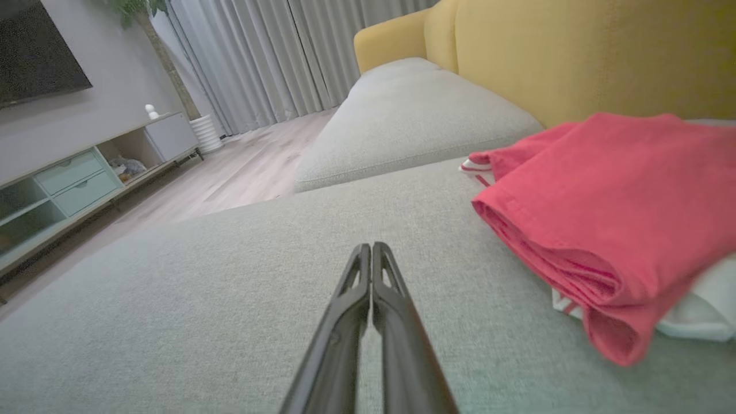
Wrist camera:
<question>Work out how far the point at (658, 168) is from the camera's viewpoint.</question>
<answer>~15.6 cm</answer>
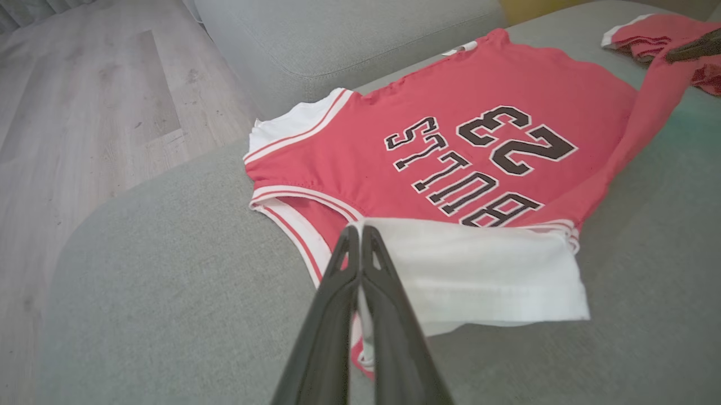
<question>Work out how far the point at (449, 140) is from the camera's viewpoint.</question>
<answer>~28.1 cm</answer>
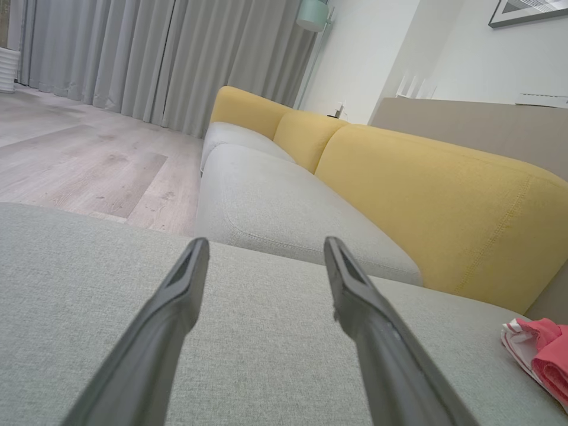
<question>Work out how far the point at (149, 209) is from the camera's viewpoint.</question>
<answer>~127.5 cm</answer>
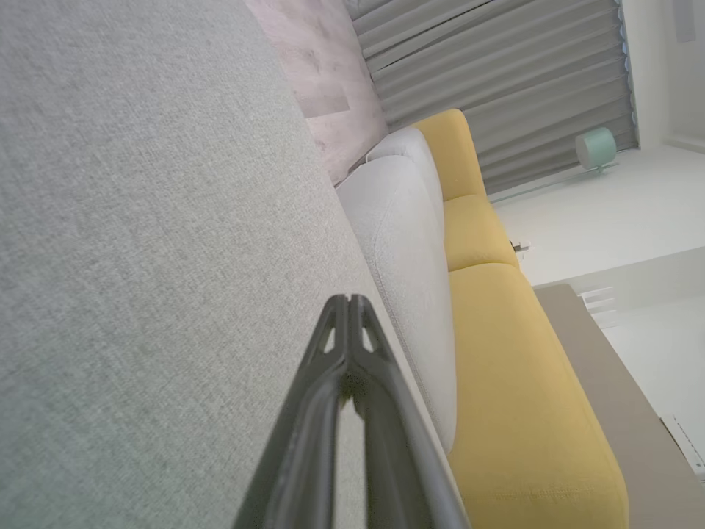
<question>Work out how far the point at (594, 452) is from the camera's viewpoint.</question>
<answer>~75.6 cm</answer>
